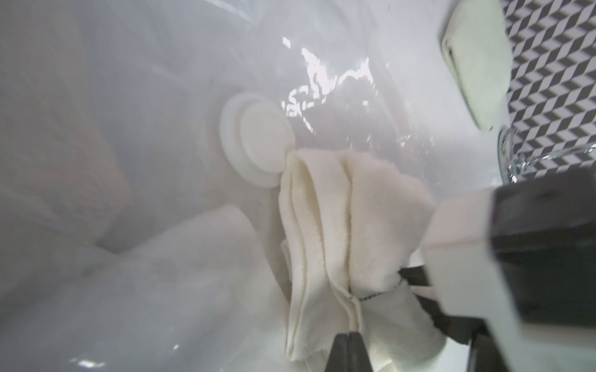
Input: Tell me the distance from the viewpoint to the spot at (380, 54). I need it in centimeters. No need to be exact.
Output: ~26 cm
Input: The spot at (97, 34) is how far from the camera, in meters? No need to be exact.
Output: ~0.12 m
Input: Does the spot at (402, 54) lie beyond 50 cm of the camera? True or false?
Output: false
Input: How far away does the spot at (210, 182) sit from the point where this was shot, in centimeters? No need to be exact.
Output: ~14 cm
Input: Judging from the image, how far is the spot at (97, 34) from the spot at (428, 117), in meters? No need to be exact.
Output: ~0.33 m
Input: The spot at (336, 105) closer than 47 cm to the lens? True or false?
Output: true
